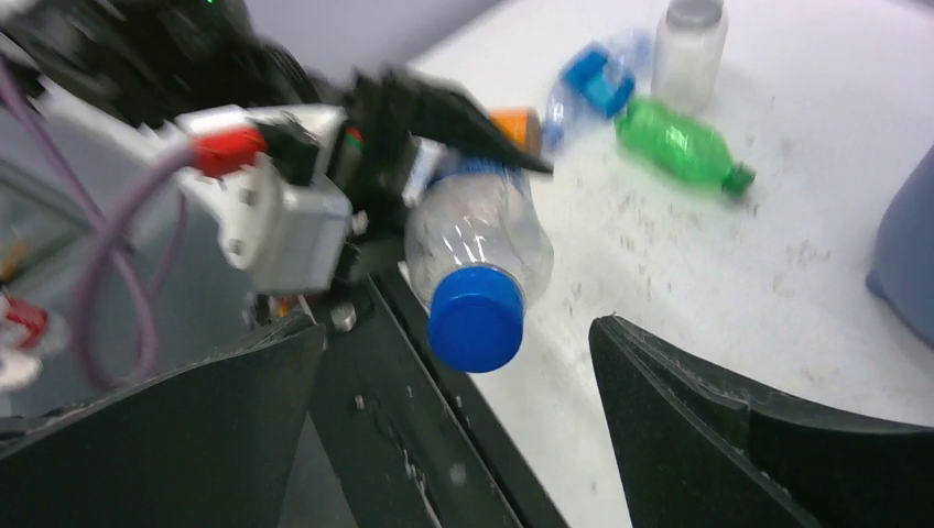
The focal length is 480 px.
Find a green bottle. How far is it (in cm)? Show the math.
Position in the image: (666, 136)
Edge pixels: (619, 115), (752, 181)
Span in pixels = √((752 − 619)² + (181 − 115)²) = 148 px
Real span ≈ 16.4 cm
Distance = focal length × real span ÷ span in pixels = 480 × 16.4 ÷ 148 = 53.2 cm
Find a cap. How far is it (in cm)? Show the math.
Position in the image: (478, 308)
Edge pixels: (472, 372), (478, 267)
Span in pixels = √((478 − 472)² + (372 − 267)²) = 105 px
Real span ≈ 3.2 cm
Distance = focal length × real span ÷ span in pixels = 480 × 3.2 ÷ 105 = 14.6 cm
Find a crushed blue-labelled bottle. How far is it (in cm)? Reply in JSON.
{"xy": [595, 85], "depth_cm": 61.0}
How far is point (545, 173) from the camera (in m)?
0.276
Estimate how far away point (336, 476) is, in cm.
48.8
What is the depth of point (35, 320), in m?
0.647
